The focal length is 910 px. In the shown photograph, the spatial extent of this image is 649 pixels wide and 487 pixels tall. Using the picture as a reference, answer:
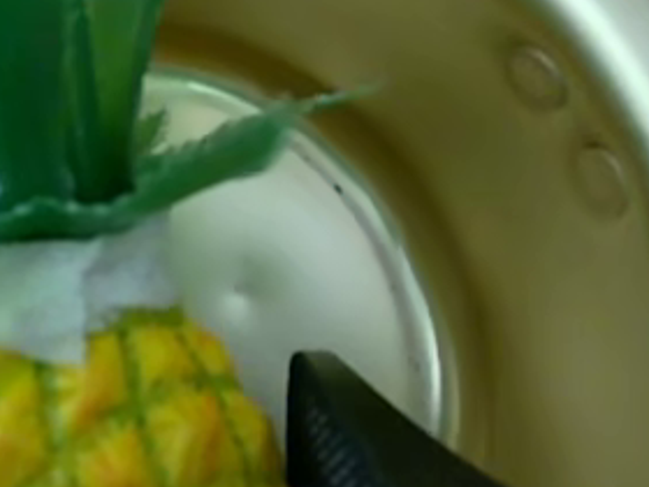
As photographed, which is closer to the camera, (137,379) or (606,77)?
(137,379)

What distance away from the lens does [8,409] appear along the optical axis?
0.262ft

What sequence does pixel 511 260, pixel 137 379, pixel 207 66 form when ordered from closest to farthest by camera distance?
pixel 137 379
pixel 511 260
pixel 207 66

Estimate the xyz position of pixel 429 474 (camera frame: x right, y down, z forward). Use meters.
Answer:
(0.009, 0.020, 0.085)

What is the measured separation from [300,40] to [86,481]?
9.0 centimetres

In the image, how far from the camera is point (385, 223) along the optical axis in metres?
0.164

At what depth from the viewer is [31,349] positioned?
0.277 feet

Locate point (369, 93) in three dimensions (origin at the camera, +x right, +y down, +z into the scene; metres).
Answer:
(0.007, -0.025, 0.150)

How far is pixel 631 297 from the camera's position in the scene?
116 millimetres

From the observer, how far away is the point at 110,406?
83mm

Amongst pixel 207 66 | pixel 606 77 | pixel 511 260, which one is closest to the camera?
pixel 606 77

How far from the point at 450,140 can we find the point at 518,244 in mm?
18

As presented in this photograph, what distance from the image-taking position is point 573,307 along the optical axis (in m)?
0.128

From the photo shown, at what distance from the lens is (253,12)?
147 mm

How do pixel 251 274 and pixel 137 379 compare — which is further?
pixel 251 274

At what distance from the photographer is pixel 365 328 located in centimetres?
16.3

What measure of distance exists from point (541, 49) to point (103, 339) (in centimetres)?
6.4

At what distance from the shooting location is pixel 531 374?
14.0 cm

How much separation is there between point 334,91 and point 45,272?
3.07 inches

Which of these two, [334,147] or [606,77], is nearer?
[606,77]

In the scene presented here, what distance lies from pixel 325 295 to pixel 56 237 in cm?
7.7

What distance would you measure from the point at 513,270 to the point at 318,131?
43 millimetres

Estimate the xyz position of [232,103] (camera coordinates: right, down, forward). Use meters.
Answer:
(-0.017, -0.026, 0.165)
